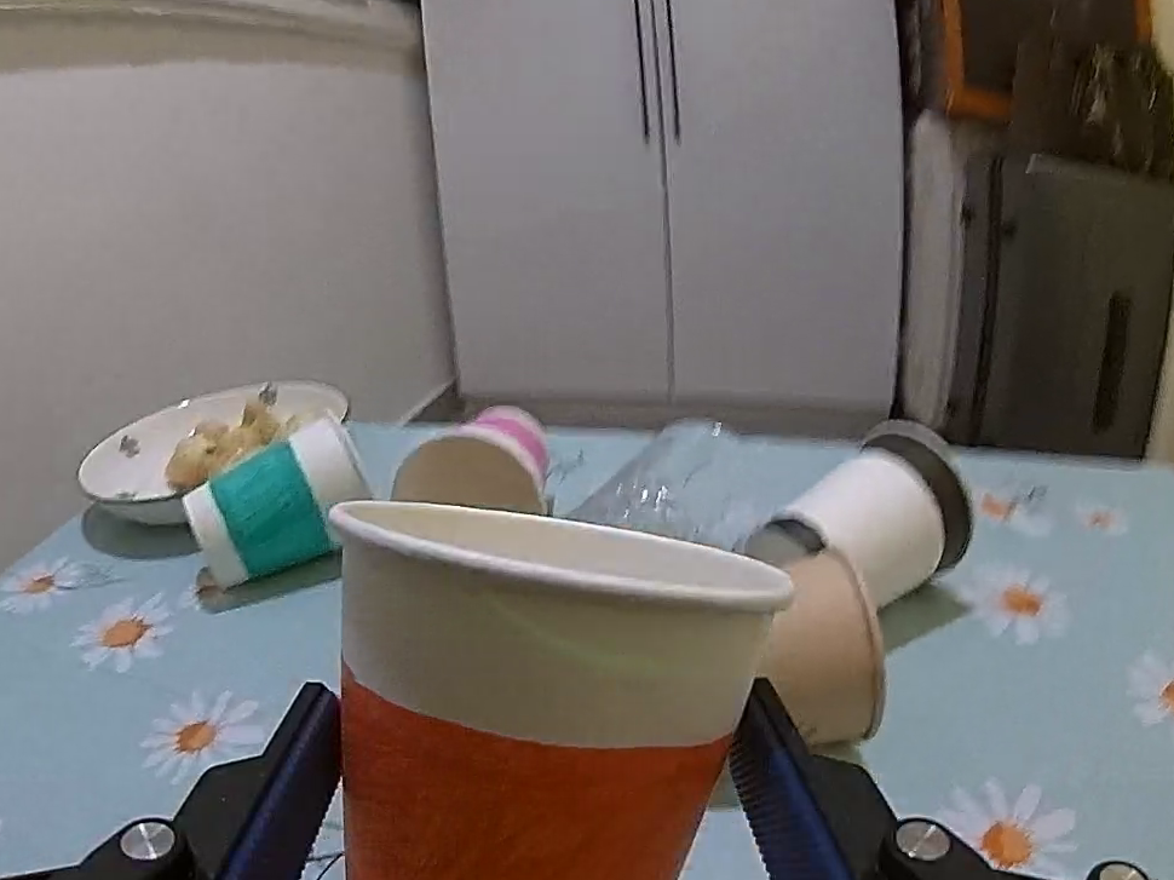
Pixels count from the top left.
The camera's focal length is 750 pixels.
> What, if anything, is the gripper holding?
It is holding an orange-and-white paper cup.
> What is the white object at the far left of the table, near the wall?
It is a bowl with some pale yellowish food in it.
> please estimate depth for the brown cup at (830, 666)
21.3 cm
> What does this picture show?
A gripper holds an orange-and-white cup over a table with a light blue daisy-patterned cover, where several other cups lie on their sides near a bowl of food, with a pale two-door cabinet behind.
